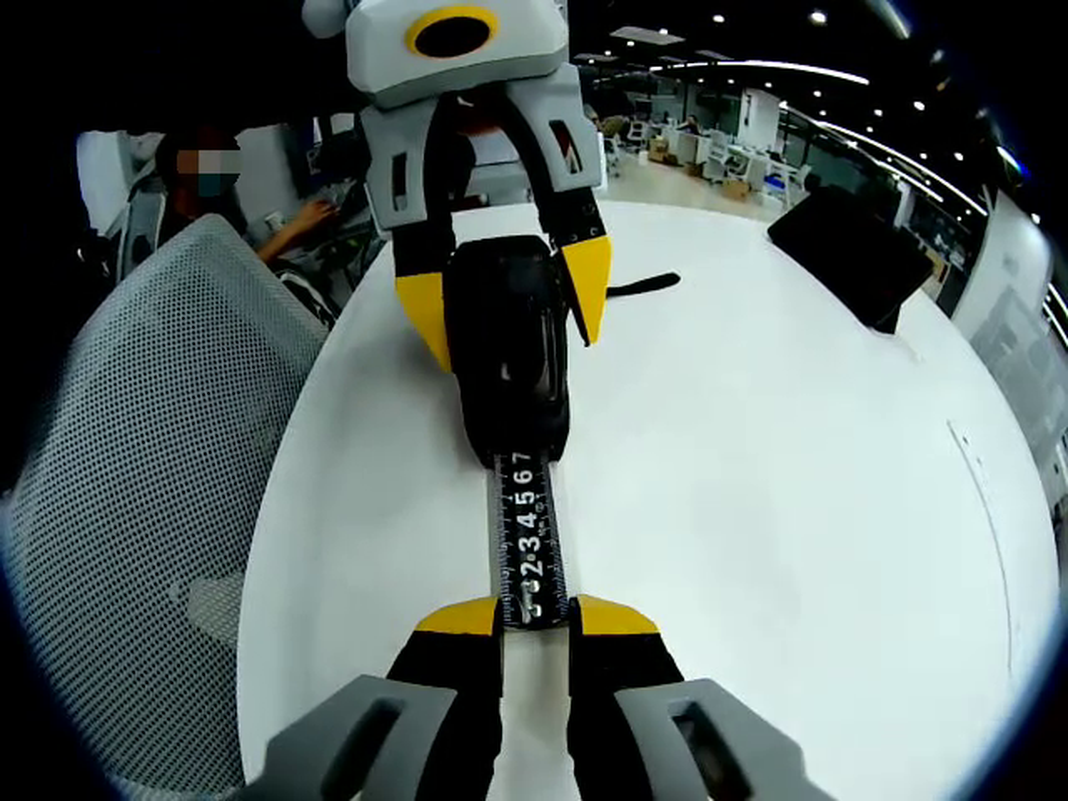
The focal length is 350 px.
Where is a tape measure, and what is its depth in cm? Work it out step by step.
Location: (521, 493)
Edge pixels: (498, 544), (557, 536)
Size in the image = √((557 - 498)² + (544 - 536)²) = 60 px
Physical size ≈ 2.3 cm
Depth = focal length × physical size / size in the image = 350 × 2.3 / 60 = 13.4 cm
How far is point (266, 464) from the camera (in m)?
0.203
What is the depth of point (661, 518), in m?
0.148
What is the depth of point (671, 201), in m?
2.550
